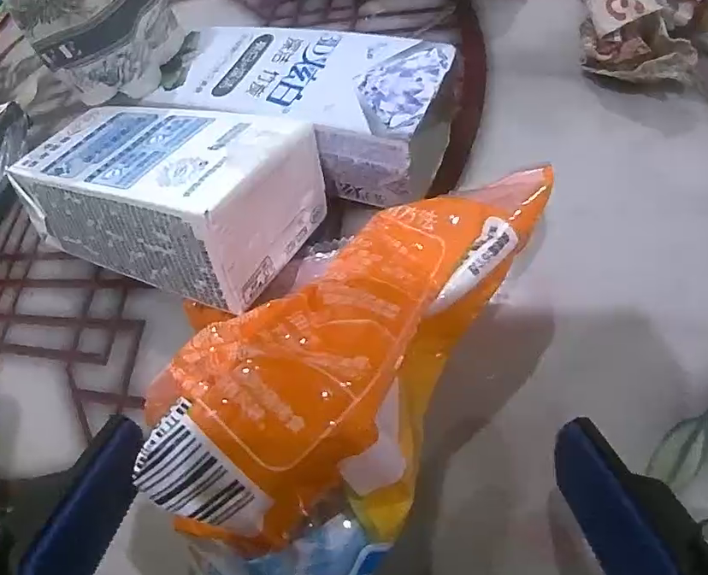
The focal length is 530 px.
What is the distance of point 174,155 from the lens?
0.15 meters

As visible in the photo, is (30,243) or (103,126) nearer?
(103,126)

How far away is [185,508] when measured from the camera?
72 millimetres

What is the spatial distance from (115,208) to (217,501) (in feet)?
0.33

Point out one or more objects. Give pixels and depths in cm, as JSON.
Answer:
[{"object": "crumpled orange plastic wrapper", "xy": [323, 388], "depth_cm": 7.9}]

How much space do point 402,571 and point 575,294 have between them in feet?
0.30

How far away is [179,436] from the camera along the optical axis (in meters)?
0.07

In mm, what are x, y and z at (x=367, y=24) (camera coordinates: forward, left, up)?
(236, -7, 130)

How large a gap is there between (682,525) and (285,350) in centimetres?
7.2

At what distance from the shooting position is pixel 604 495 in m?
0.08

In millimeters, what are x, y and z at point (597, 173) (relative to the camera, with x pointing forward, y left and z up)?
(166, -85, 39)

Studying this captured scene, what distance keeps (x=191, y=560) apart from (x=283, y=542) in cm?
7.8

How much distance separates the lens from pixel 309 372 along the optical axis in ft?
0.26

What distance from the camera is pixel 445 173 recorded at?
0.589 ft

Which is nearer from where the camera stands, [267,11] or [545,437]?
[545,437]

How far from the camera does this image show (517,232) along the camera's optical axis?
0.12 metres

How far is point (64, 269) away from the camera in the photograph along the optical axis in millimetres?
200

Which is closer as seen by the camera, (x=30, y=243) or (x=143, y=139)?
(x=143, y=139)
